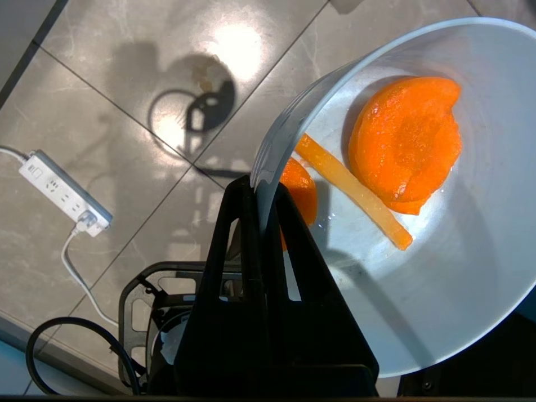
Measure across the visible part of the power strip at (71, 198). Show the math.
True size ≈ 21.1 cm
Edges: (27, 159), (105, 228)
Size in the image = √((105 − 27)² + (228 − 159)²) = 104 px
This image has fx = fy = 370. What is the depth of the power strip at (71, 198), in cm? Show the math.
Depth = focal length × true size / size in the image = 370 × 21.1 / 104 = 75.1 cm
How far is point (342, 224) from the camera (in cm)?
15.3
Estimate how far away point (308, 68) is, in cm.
74.7
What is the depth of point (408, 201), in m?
0.139
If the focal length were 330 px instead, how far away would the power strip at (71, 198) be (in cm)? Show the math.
Depth = focal length × true size / size in the image = 330 × 21.1 / 104 = 67.0 cm
